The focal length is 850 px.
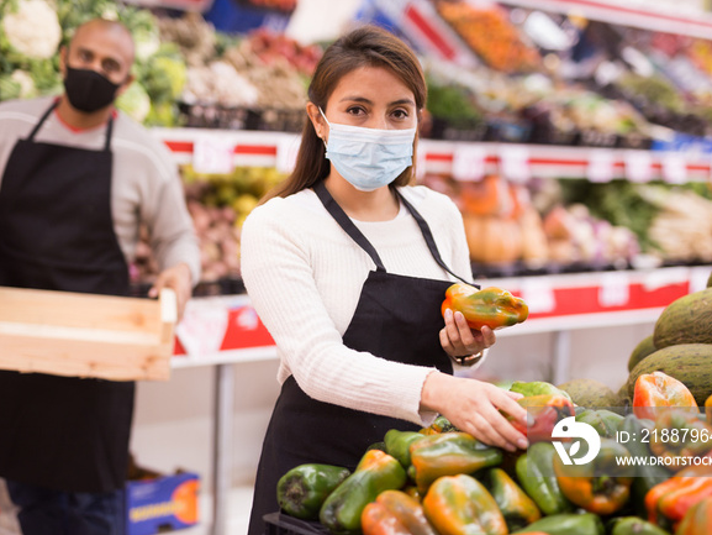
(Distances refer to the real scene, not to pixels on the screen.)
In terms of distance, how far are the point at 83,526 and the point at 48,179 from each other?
1.15m

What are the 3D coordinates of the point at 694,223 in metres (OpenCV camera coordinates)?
(2.16, -0.28, 5.46)

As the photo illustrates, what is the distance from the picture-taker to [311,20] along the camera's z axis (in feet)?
16.3

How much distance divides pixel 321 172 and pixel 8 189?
4.05 ft

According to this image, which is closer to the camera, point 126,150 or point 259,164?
point 126,150

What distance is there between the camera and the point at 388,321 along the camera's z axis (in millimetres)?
1837

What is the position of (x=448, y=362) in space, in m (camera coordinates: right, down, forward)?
(0.21, 0.22, 1.95)

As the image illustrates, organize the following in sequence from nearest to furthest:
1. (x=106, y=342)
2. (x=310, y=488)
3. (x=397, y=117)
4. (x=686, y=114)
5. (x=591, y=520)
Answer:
(x=591, y=520) < (x=310, y=488) < (x=397, y=117) < (x=106, y=342) < (x=686, y=114)

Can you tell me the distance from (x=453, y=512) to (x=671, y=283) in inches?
167

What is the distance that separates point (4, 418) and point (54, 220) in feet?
2.17

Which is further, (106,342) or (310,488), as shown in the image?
(106,342)

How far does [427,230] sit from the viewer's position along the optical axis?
2011 millimetres

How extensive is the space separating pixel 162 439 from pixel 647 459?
133 inches

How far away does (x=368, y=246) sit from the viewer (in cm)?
185

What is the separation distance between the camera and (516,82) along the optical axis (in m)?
5.61

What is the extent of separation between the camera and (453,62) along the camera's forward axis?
5.73 metres

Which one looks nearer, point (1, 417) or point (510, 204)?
point (1, 417)

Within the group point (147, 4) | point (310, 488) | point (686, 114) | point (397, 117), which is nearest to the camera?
point (310, 488)

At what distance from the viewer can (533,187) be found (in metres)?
5.28

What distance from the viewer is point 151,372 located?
236 cm

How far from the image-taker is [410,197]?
2.08m

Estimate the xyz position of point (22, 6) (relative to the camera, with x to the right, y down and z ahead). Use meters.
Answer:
(-1.22, -0.96, 3.06)

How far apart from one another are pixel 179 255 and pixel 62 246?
38 centimetres
